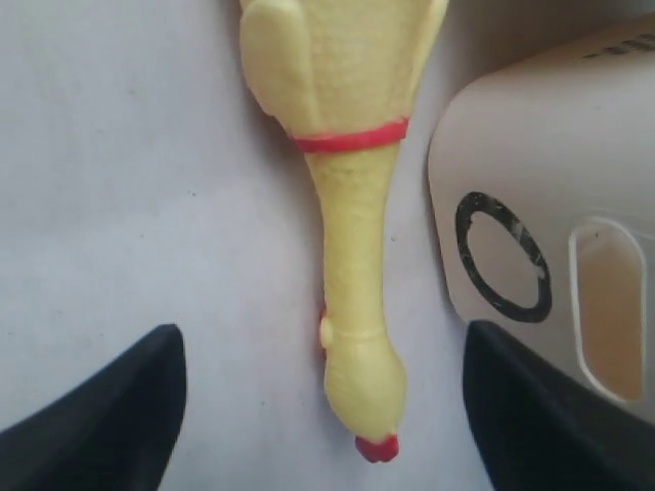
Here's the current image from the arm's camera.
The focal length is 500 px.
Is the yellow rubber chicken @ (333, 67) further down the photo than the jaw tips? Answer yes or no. No
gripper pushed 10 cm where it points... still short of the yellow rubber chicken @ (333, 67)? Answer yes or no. No
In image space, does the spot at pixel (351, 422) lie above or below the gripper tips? Below
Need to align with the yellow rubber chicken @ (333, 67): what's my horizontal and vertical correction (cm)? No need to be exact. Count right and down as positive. [+0, -6]
